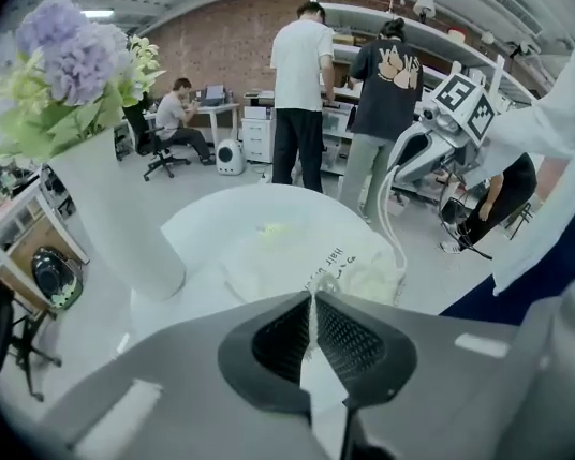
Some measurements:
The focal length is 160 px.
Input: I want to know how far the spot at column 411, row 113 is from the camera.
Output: 0.671 meters
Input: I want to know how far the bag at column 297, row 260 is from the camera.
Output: 0.290 meters
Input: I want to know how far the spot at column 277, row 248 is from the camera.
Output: 0.310 meters
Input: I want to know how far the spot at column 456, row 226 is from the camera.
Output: 1.211 meters
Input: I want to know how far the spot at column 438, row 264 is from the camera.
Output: 0.989 meters
